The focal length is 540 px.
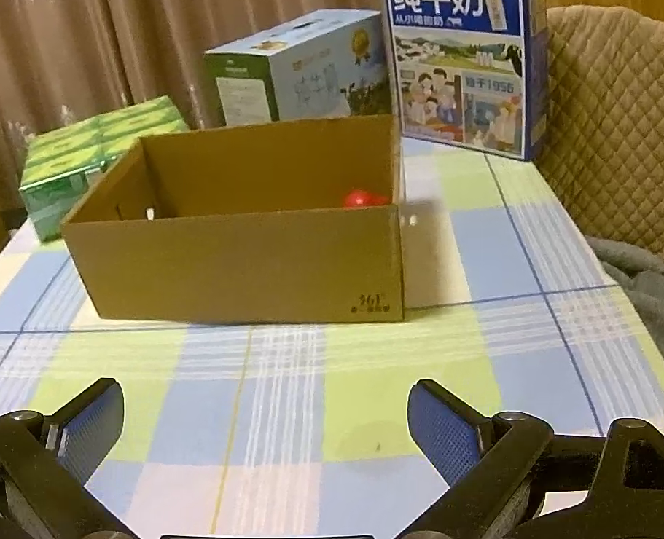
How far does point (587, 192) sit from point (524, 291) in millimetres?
463

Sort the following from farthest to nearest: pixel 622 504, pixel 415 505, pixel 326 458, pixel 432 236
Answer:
pixel 432 236, pixel 326 458, pixel 415 505, pixel 622 504

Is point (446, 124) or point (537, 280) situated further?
point (446, 124)

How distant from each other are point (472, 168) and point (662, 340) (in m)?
0.419

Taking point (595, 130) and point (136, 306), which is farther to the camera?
point (595, 130)

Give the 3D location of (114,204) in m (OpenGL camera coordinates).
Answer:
(-0.252, 0.076, -0.599)

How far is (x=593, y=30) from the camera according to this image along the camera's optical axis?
2.474ft

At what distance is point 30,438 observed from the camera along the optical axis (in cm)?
7.8

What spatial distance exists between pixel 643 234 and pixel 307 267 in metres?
0.752

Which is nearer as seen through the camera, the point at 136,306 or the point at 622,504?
the point at 622,504

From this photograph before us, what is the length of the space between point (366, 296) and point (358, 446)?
148mm

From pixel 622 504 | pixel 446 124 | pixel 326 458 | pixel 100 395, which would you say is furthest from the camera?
pixel 446 124

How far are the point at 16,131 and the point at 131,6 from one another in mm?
668

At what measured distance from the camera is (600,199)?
89.3cm

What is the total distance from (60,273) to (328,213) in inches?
16.31

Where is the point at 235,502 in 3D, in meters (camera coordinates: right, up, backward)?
(-0.068, -0.174, -0.377)

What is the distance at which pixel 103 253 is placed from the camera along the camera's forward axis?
0.513 meters

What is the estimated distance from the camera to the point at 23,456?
0.236 ft

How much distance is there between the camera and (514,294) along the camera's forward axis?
0.534 meters

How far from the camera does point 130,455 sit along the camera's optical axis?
1.370ft

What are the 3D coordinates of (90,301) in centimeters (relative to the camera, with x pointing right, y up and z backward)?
(-28.7, -4.0, -60.6)

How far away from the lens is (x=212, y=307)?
53.9cm

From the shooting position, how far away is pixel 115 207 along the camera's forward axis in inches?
23.60
